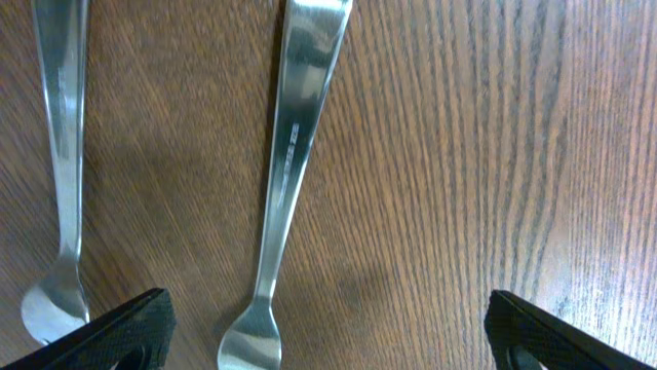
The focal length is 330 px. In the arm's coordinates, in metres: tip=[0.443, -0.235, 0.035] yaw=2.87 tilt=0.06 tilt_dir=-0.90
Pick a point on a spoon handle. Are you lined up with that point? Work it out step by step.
Spoon handle: pixel (60, 14)
Going straight down, the gripper lands at: (330, 233)
Gap right in the picture: about -0.085 m
Gap up in the picture: about 0.077 m
Picture right, in the arm's axes = (cos(yaw), sin(yaw)) = (cos(2.87), sin(2.87)) = (-0.963, 0.268)
Picture up, in the arm's axes = (-sin(yaw), cos(yaw)) = (-0.268, -0.963)
Move = gap right * picture right + gap up * picture up = -0.085 * (-0.963, 0.268) + 0.077 * (-0.268, -0.963) = (0.061, -0.097) m
Goal = tip + move = (0.443, -0.235) + (0.061, -0.097) = (0.504, -0.332) m
Length of the move = sqrt(0.061^2 + (-0.097)^2) = 0.115 m
Lined up (within 0.02 m)? 0.115 >= 0.02, so no
